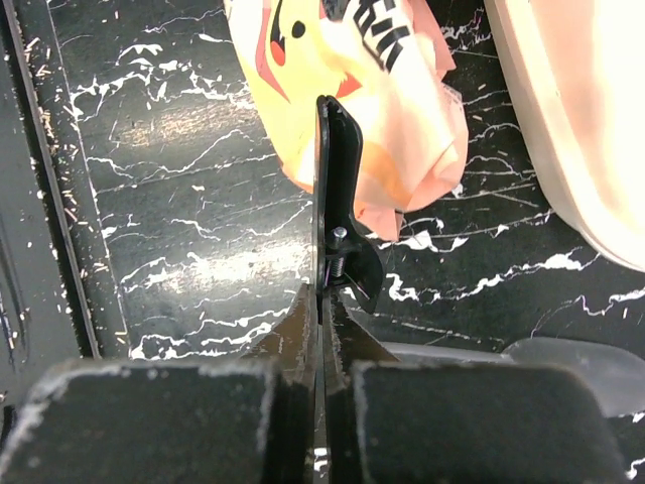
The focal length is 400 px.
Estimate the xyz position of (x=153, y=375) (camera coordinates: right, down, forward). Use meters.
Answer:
(-0.015, 0.011, 0.034)

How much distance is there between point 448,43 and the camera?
0.973ft

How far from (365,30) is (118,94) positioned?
25.9cm

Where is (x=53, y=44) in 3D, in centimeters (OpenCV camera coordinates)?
(-22.4, -16.6, 32.1)

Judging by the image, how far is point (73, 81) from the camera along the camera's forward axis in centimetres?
31.9

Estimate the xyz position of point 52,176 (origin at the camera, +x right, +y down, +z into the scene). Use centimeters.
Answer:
(-23.3, -5.9, 33.2)

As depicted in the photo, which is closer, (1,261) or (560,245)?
(560,245)

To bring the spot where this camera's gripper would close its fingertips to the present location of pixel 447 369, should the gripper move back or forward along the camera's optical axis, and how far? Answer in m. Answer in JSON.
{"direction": "back", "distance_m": 0.115}

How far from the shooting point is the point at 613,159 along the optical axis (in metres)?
0.199

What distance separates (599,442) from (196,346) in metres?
0.332

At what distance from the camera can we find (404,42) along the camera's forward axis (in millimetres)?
129

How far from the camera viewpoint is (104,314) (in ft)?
1.114

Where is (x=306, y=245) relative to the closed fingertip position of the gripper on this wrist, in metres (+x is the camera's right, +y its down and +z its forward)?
(-0.014, -0.020, 0.166)

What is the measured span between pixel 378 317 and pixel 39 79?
0.343 metres

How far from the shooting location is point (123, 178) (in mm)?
323

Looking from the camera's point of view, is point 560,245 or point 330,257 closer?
point 330,257

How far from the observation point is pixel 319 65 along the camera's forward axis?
17.7 cm

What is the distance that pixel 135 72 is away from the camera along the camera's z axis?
316mm

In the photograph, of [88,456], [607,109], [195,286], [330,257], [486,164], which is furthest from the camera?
[195,286]

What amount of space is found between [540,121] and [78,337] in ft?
1.255

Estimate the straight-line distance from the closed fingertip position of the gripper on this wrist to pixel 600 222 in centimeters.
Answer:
16.8

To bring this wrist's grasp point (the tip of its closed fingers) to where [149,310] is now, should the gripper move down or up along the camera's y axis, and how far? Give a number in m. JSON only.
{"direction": "down", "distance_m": 0.034}

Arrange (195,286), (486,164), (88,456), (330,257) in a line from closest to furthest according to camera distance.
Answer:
1. (88,456)
2. (330,257)
3. (486,164)
4. (195,286)

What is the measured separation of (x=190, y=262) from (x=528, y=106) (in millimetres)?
270

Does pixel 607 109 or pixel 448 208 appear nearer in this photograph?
pixel 607 109

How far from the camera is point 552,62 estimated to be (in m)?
0.209

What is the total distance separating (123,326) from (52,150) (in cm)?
16.0
